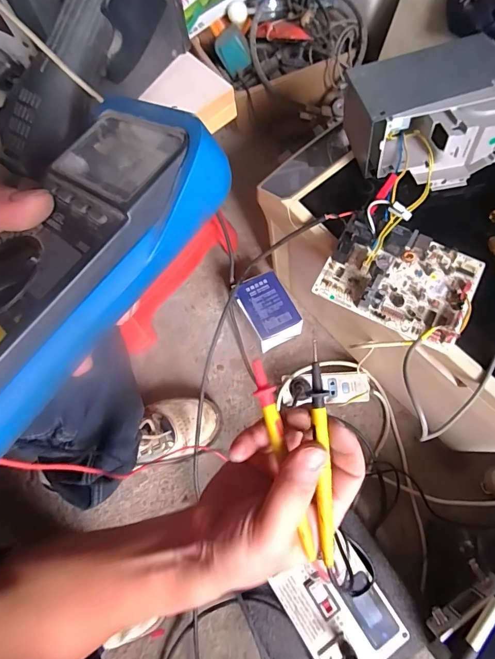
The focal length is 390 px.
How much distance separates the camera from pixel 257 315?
684 millimetres

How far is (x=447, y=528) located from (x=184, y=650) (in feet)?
1.435

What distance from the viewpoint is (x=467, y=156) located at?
460mm

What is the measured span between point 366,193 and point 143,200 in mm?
400

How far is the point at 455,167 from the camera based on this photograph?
0.471 meters

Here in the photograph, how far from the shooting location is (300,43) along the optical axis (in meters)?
0.816

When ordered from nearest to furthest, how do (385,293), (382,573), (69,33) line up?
(69,33) < (385,293) < (382,573)

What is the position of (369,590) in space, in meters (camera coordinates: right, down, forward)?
(0.164, 0.348, 0.526)

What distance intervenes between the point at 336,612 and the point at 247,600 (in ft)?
0.423

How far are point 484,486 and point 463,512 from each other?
0.194ft

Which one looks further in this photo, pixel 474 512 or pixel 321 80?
pixel 321 80

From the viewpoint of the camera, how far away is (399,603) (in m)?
0.546

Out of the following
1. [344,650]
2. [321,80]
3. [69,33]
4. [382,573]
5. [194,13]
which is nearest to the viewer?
[69,33]

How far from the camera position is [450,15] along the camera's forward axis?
0.691 meters

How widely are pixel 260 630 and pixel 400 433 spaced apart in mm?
365

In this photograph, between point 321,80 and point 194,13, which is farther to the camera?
point 321,80

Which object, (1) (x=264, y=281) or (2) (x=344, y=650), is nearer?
(2) (x=344, y=650)

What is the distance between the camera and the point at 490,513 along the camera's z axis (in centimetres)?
61.0

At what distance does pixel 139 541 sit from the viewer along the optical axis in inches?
11.54

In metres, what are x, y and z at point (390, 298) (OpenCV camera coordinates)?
(0.165, -0.037, 0.434)

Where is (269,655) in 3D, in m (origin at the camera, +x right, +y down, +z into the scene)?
(0.032, 0.443, 0.547)

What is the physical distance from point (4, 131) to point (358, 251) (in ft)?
1.153

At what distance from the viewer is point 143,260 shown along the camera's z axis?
0.169 metres
